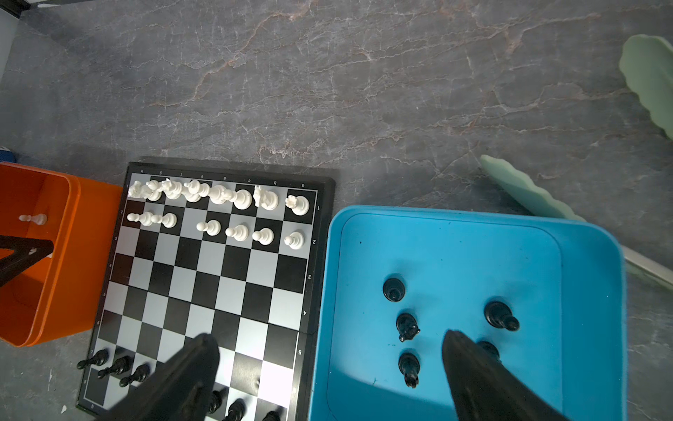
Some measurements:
Q: In a mirrored, selfie-style preview of this shot, which way from the black chessman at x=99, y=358 is the white pawn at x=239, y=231: right or left? Format: JSON
A: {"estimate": "left"}
Q: In the camera's view, which way would the white pawn need to slide to line up with the black chessman: left or right? Format: JSON
A: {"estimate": "left"}
Q: In OpenGL-style texture coordinates with v = 0 at the bottom of the image, which has the smaller v, the white pawn or the black chessman? Format: JSON
A: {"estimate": "the black chessman"}
Q: If your eyes travel down the frame, which of the white pawn or the black chessman is the final one they meet? Format: JSON
A: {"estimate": "the black chessman"}
